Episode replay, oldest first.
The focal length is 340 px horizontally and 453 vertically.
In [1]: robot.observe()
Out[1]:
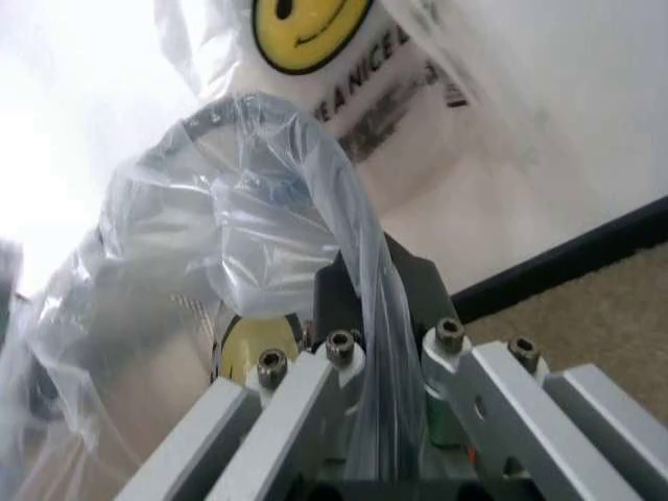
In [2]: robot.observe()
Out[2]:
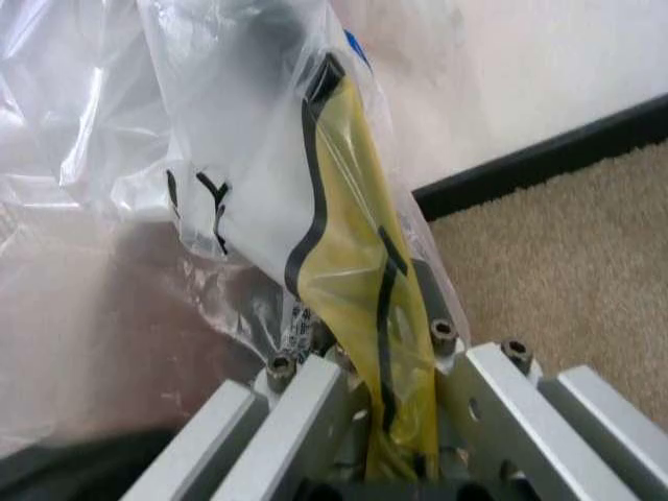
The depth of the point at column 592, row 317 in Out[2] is 0.350 m.
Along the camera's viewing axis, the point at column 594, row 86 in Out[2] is 0.358 m out.
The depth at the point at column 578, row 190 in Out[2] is 0.407 m.
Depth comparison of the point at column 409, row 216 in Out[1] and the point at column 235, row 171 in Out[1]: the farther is the point at column 409, row 216 in Out[1].
